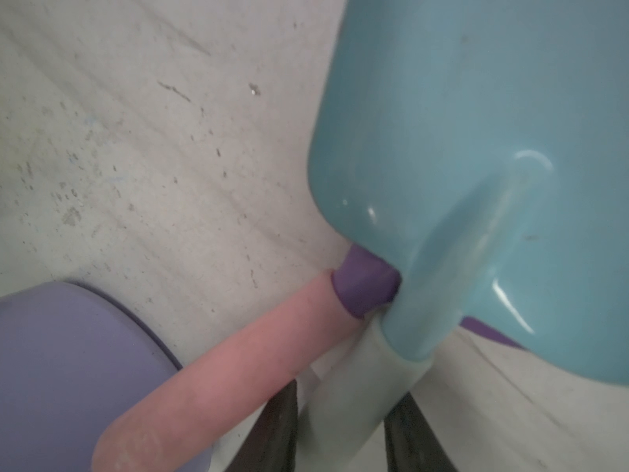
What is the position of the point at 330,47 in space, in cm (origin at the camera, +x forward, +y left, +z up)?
(6.1, -0.4, 4.1)

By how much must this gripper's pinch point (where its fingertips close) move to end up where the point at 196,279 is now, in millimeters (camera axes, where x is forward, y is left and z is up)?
(15, 53, 35)

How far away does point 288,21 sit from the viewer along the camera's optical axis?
0.063 m

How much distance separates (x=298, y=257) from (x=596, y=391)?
0.277 ft

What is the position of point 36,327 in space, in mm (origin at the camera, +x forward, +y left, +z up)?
(122, 119, -37)

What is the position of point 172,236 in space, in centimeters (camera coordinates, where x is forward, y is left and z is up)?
(10.6, 5.5, 0.0)

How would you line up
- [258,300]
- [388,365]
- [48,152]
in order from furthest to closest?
[48,152], [258,300], [388,365]

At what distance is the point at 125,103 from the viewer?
0.092 meters

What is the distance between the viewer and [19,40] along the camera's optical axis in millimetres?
102

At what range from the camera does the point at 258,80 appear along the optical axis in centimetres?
7.1

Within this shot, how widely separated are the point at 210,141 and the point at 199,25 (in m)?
0.027

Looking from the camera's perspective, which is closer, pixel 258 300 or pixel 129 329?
pixel 258 300

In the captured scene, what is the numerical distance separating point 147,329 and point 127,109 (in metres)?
0.102

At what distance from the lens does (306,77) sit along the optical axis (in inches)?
2.57

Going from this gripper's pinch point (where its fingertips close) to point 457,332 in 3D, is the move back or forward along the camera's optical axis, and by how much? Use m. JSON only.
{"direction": "back", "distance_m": 0.024}

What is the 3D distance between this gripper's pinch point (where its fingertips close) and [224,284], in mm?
53

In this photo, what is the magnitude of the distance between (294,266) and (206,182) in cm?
3.9

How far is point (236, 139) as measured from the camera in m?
0.079

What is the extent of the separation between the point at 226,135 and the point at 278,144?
0.70 inches

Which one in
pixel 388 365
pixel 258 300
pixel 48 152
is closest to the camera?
pixel 388 365

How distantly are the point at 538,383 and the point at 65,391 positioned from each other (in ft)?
0.538

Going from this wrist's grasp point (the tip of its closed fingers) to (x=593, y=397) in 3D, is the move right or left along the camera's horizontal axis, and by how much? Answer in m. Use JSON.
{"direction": "right", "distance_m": 0.065}

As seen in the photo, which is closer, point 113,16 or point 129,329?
point 113,16

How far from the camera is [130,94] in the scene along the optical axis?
3.52 inches

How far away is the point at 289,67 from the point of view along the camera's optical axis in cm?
6.6

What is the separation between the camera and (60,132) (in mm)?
111
